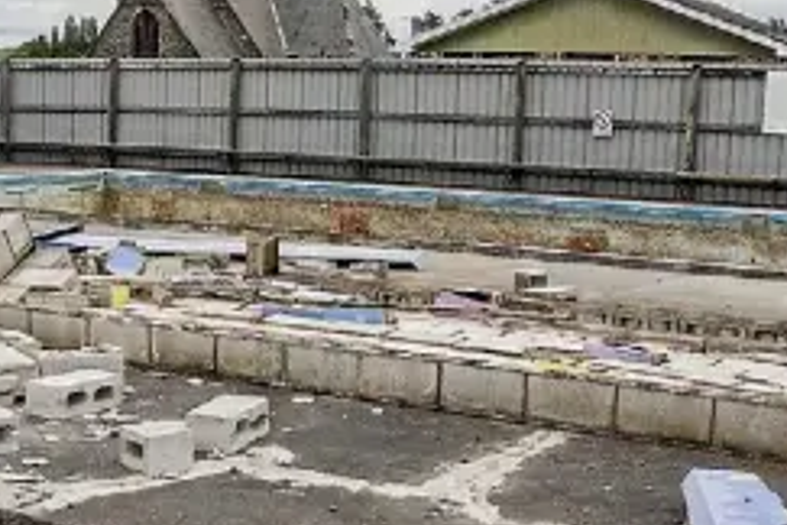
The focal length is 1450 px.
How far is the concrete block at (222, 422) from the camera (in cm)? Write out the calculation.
Edges: (185, 423), (270, 423)
True span ≈ 36.4 cm
Span in pixels = 270 − 185 = 85 px
Distance from the camera = focal length × true span / span in pixels = 1450 × 36.4 / 85 = 620.9 cm
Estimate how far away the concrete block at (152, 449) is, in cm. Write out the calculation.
Edges: (119, 448), (195, 448)
True span ≈ 31.2 cm
Span in pixels = 195 − 119 = 76 px
Distance from the camera = focal length × true span / span in pixels = 1450 × 31.2 / 76 = 595.3 cm
